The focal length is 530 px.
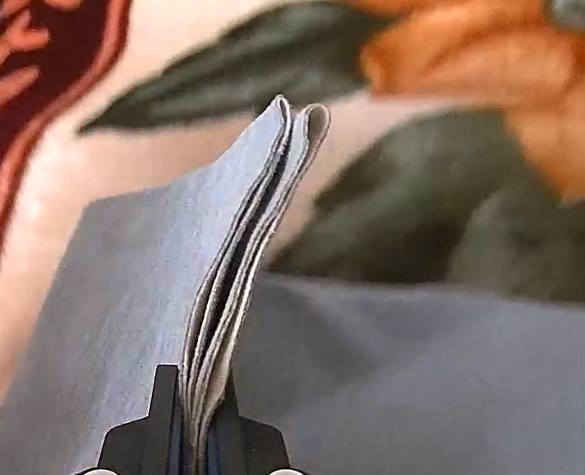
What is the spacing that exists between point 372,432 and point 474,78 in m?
0.27

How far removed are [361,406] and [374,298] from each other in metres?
0.05

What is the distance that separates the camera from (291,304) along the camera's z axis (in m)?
0.23

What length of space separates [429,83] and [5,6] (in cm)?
48.8

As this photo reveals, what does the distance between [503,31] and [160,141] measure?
29.5 centimetres

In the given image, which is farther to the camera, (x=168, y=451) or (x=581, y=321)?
(x=581, y=321)

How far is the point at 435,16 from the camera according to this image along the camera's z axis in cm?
41.2

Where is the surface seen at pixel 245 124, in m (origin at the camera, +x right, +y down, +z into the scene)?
(-0.029, -0.073, 0.333)

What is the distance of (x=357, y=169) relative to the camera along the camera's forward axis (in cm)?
29.6

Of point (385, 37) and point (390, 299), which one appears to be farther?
point (385, 37)

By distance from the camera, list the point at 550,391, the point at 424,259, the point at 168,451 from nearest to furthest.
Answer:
the point at 168,451, the point at 550,391, the point at 424,259

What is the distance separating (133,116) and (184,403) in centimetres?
29.7

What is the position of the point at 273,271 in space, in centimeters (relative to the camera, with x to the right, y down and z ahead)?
(-0.9, 1.7, 26.1)

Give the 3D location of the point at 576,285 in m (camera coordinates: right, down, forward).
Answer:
(0.140, 0.022, 0.230)

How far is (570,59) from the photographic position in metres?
0.37

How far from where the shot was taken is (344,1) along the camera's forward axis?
0.43 meters

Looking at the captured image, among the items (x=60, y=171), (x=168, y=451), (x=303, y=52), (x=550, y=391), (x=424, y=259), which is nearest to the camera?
(x=168, y=451)

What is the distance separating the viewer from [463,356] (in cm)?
20.6

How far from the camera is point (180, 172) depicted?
312 millimetres

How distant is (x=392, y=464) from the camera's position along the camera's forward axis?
190 mm

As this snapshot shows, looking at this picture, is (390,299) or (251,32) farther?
(251,32)

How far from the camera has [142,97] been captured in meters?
0.37
